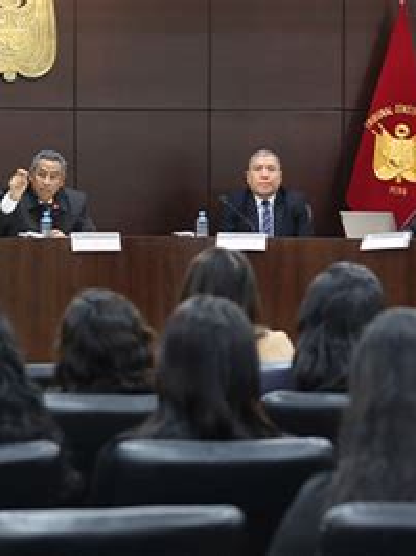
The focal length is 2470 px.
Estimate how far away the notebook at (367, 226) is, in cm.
1539.9
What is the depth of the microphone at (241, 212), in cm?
1406.8
